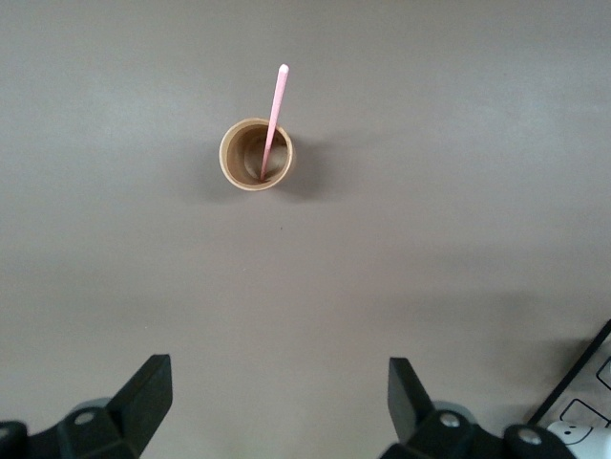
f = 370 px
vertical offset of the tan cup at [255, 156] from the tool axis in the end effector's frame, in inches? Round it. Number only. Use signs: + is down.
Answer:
-5
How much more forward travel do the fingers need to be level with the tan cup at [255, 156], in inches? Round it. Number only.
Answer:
15
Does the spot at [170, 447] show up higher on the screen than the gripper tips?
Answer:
no
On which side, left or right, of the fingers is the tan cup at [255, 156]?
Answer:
left
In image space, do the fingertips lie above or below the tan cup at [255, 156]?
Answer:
below
